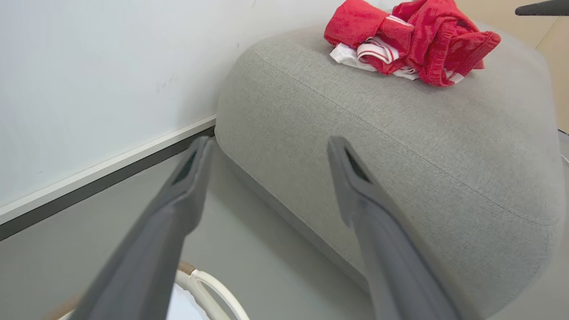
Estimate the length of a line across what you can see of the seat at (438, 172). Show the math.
Actual size ≈ 55.5 cm
Edges: (229, 165), (564, 177)
Size in pixels = √((564 − 229)² + (177 − 165)²) = 335 px
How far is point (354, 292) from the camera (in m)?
0.541
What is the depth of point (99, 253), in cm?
50.0
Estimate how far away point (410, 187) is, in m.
0.369
